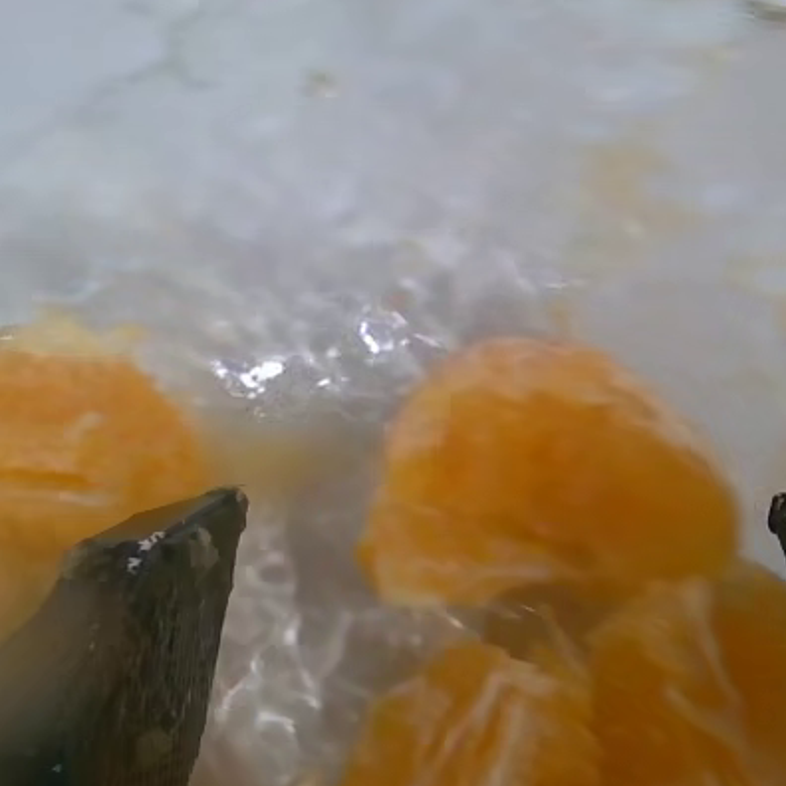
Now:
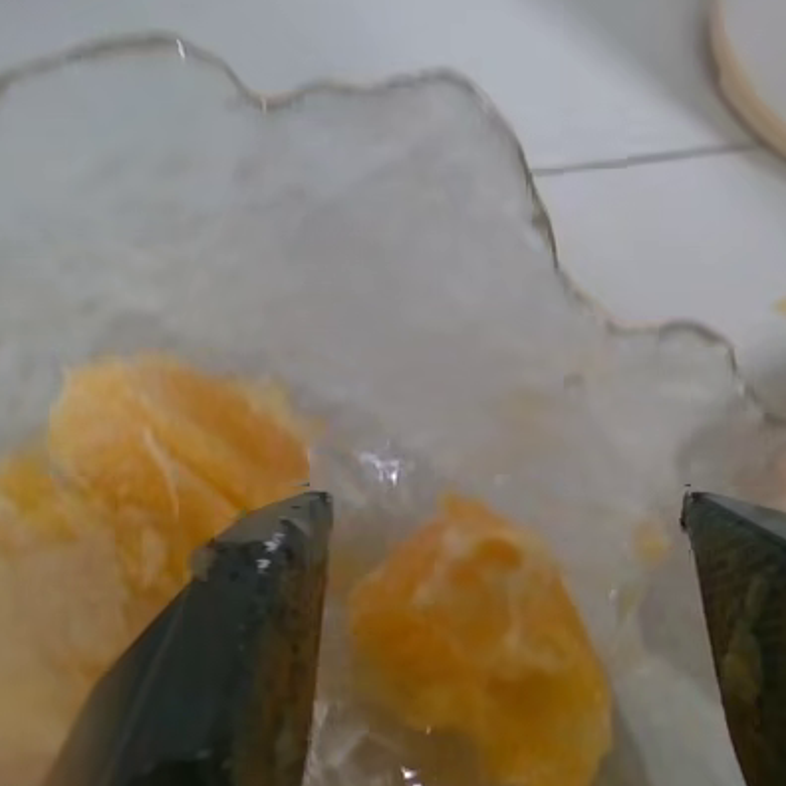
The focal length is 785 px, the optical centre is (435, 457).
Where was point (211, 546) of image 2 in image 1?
[62, 558]
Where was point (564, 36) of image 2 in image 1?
out of view
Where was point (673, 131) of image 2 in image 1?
out of view
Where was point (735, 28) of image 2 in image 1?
out of view
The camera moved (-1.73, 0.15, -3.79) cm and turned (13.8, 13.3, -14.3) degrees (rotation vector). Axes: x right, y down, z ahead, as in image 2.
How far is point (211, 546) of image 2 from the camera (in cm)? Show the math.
Match in image 1: (62, 558)
Lens distortion: small
Corrected for the turn = (62, 558) rotated by (-13.8, -13.3, 14.3) degrees = (-266, 647)
Parallax in x = -266 − 211 = -477 px
Pixels from centre = -266 − 435 = -701 px
Depth = (focal length × move right − pixels from centre × move ahead) / parallax = (785 × (-1.73) − (-701) × (-3.79)) / (-477) = (-1358.05 − 2656.79) / (-477) = -4014.84 / (-477) = 8.4 cm
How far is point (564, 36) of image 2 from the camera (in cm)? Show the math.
Match in image 1: out of view, so can't triangulate
Estimated depth ≈ 27.7 cm
